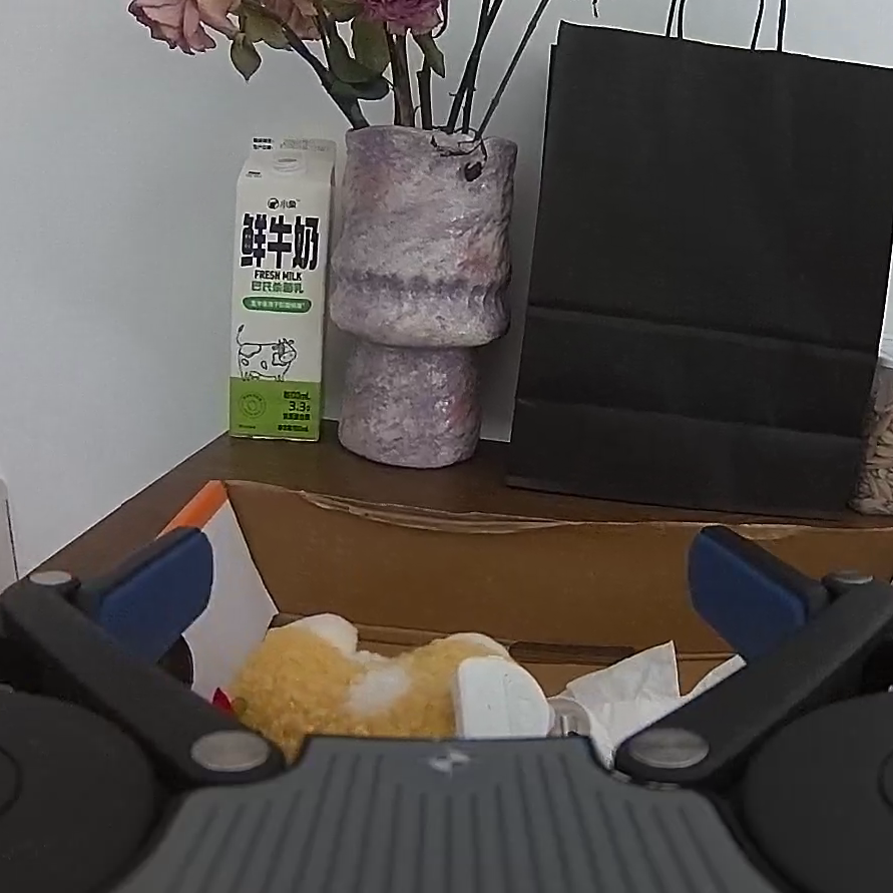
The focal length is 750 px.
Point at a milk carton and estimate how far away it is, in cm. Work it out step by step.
Position in the image: (283, 194)
Endpoints: (272, 437), (288, 139)
Span in pixels = sqrt((288 - 272)^2 + (437 - 139)^2) = 298 px
Real span: about 23.1 cm
Distance from the camera = focal length * real span / span in pixels = 750 * 23.1 / 298 = 58.1 cm
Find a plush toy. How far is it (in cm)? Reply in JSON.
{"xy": [305, 684], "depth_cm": 19.3}
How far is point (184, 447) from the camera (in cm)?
69.9
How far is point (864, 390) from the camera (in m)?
0.468
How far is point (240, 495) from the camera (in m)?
0.310
